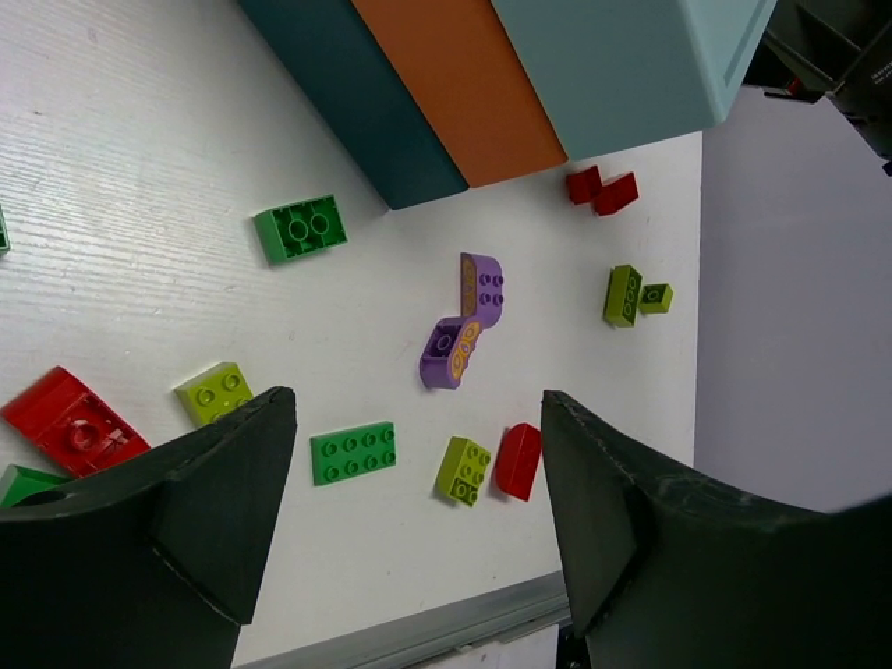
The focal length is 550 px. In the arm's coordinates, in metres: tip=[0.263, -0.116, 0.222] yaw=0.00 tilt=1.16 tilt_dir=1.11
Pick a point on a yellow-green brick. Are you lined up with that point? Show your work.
Yellow-green brick: at (218, 390)
Going straight down, the gripper lands at: (155, 390)
Gap right in the picture ≈ 0.026 m
Gap up in the picture ≈ 0.000 m
Picture right, in the arm's axes = (cos(yaw), sin(yaw)) = (cos(0.00), sin(0.00)) = (1.000, 0.000)
Picture up, in the arm's axes = (-sin(yaw), cos(yaw)) = (0.000, 1.000)
Move = gap right · picture right + gap up · picture up = 0.026 · (1.000, 0.000) + 0.000 · (0.000, 1.000) = (0.026, 0.000) m
Target = tip + move = (0.263, -0.116) + (0.026, 0.000) = (0.289, -0.116) m
Length of the move = √(0.026² + 0.000²) = 0.026 m
Lined up (within 0.02 m)? 0.026 ≥ 0.02, so no
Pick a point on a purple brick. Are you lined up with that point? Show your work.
Purple brick: at (481, 271)
Going straight down, the gripper lands at: (155, 390)
Gap right in the picture ≈ 0.237 m
Gap up in the picture ≈ 0.096 m
Picture right, in the arm's axes = (cos(yaw), sin(yaw)) = (cos(0.00), sin(0.00)) = (1.000, 0.000)
Picture up, in the arm's axes = (-sin(yaw), cos(yaw)) = (0.000, 1.000)
Move = gap right · picture right + gap up · picture up = 0.237 · (1.000, 0.000) + 0.096 · (0.000, 1.000) = (0.237, 0.096) m
Target = tip + move = (0.263, -0.116) + (0.237, 0.096) = (0.500, -0.020) m
Length of the move = √(0.237² + 0.096²) = 0.256 m
Lined up (within 0.02 m)? 0.256 ≥ 0.02, so no
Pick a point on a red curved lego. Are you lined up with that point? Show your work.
Red curved lego: at (519, 459)
Going straight down, the gripper lands at: (155, 390)
Gap right in the picture ≈ 0.291 m
Gap up in the picture ≈ -0.061 m
Picture right, in the arm's axes = (cos(yaw), sin(yaw)) = (cos(0.00), sin(0.00)) = (1.000, 0.000)
Picture up, in the arm's axes = (-sin(yaw), cos(yaw)) = (0.000, 1.000)
Move = gap right · picture right + gap up · picture up = 0.291 · (1.000, 0.000) + (-0.061) · (0.000, 1.000) = (0.291, -0.061) m
Target = tip + move = (0.263, -0.116) + (0.291, -0.061) = (0.554, -0.177) m
Length of the move = √(0.291² + (-0.061)²) = 0.297 m
Lined up (within 0.02 m)? 0.297 ≥ 0.02, so no
